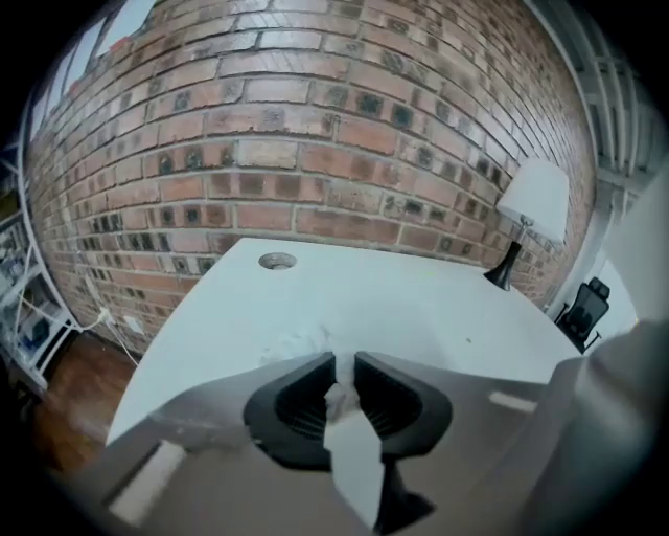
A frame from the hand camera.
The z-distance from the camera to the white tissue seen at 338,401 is 9.8 cm.
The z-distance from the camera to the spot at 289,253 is 26.6 cm.
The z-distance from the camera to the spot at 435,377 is 6.3 cm.
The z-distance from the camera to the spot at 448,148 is 25.6 cm.
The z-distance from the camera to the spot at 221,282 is 17.0 cm.
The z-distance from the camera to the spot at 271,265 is 22.6 cm.
